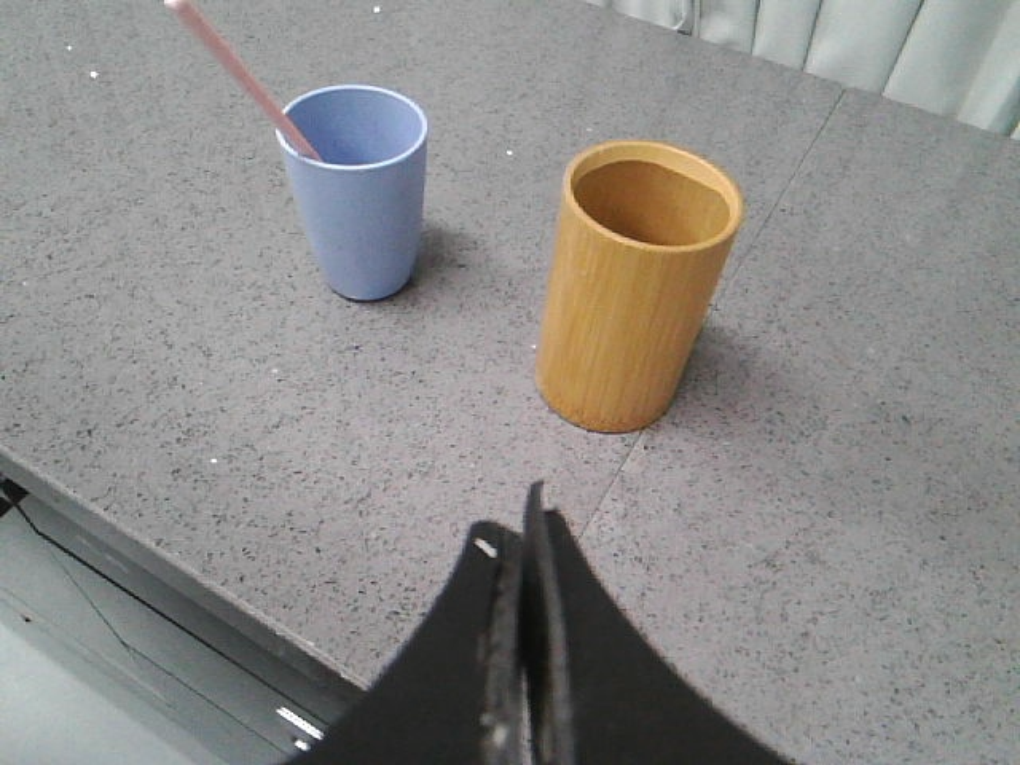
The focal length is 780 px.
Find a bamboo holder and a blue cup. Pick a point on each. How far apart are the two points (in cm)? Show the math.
Bamboo holder: pixel (649, 214), depth ≈ 40.1 cm
Blue cup: pixel (359, 198), depth ≈ 40.4 cm
Offset in the image plane ≈ 14.9 cm
Depth offset = 40.4 - 40.1 = 0.3 cm
Distance = sqrt(offset in the image plane^2 + depth offset^2) = sqrt(14.9^2 + 0.3^2) = 14.9 cm
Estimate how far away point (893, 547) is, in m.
0.392
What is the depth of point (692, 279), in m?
0.343
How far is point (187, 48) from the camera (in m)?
0.658
